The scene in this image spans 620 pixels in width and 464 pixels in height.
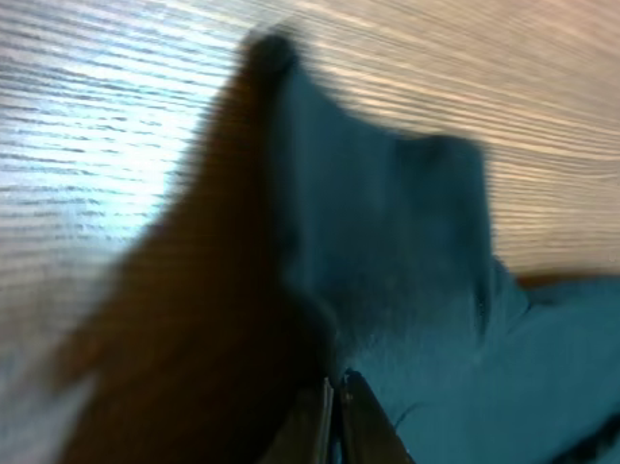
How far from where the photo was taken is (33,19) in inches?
5.41

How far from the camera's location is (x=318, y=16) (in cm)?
18.8

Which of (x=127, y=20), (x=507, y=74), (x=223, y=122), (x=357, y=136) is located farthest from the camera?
(x=507, y=74)

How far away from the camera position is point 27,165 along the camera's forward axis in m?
0.141

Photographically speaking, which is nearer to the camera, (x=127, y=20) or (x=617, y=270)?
(x=127, y=20)

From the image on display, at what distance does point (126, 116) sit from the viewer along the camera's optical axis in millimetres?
154

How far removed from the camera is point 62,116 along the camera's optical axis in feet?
0.474

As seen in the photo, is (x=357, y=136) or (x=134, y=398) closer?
(x=134, y=398)

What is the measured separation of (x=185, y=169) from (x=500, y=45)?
204 millimetres

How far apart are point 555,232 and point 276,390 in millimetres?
242

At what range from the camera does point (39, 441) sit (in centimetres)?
15.3

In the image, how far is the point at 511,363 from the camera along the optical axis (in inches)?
11.53

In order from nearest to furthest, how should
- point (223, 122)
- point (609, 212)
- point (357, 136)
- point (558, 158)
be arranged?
point (223, 122), point (357, 136), point (558, 158), point (609, 212)

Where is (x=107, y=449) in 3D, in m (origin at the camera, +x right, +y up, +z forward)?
(-0.075, -0.081, 0.165)

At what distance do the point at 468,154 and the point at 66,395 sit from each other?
0.213m

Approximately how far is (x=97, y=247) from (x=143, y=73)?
0.062 metres

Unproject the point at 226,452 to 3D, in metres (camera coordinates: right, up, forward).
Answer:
(-0.036, -0.096, 0.192)

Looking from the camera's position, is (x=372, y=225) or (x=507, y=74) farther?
(x=507, y=74)

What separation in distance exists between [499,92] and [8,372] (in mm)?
274

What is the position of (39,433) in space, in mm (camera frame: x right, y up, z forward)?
(-91, -68, 153)

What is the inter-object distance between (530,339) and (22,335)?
293 mm

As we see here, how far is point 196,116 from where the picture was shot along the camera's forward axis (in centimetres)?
16.7

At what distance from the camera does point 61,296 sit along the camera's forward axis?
0.151 m
